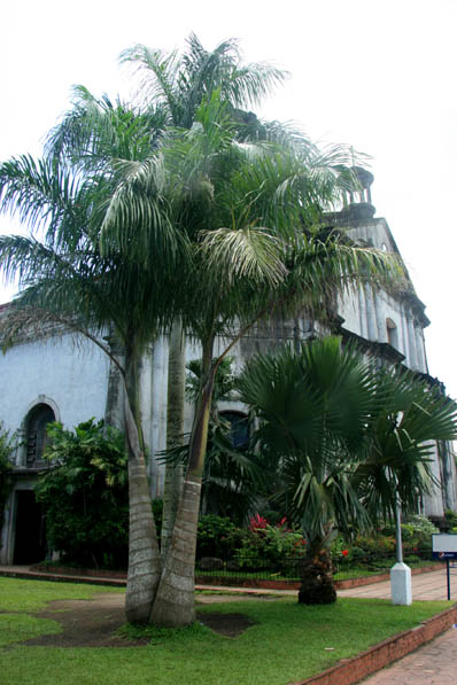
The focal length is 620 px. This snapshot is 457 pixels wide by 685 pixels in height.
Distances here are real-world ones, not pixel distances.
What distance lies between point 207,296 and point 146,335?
1.15 metres

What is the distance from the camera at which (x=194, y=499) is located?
7942 millimetres

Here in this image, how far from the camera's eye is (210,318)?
28.2 feet

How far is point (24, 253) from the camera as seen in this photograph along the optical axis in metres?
8.45

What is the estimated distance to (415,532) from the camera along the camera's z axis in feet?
75.8

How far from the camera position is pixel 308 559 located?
9876 millimetres

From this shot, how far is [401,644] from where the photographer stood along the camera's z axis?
7637 mm

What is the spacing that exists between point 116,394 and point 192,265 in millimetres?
11779

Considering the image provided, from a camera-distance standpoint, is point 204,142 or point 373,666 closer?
point 373,666

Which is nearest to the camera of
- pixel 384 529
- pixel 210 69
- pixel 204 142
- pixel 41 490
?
pixel 204 142

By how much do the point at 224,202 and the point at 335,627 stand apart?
5876 millimetres

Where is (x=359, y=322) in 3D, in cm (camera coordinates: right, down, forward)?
(607, -90, 2871)

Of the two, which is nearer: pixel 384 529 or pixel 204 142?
pixel 204 142

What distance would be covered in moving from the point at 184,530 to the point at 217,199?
14.6 ft

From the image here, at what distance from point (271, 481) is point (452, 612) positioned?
367 cm

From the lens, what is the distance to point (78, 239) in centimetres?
844

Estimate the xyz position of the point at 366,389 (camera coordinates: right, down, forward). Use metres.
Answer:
(2.06, 0.70, 9.25)

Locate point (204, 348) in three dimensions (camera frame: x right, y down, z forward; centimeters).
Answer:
(-33, 8, 878)

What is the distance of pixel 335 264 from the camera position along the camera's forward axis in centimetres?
867

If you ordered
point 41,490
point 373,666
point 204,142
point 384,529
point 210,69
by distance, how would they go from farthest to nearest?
point 384,529 → point 41,490 → point 210,69 → point 204,142 → point 373,666

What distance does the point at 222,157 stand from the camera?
866 centimetres

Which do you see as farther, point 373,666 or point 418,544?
point 418,544

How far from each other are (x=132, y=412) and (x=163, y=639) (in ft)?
9.18
